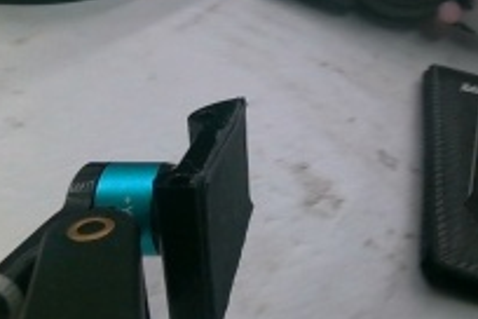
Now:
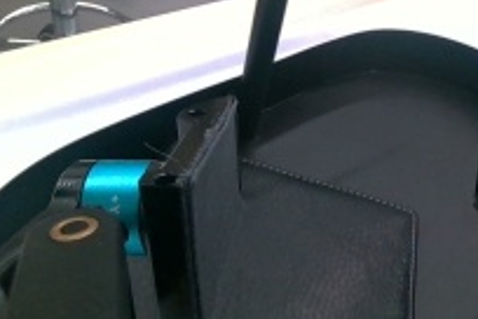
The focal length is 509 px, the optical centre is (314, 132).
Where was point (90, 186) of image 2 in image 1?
on the gripper
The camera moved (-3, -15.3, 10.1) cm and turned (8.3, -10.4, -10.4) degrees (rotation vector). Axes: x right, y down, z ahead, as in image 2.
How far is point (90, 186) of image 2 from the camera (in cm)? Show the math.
In image 1: it moves with the camera, so can't triangulate
Depth ≈ 8.0 cm
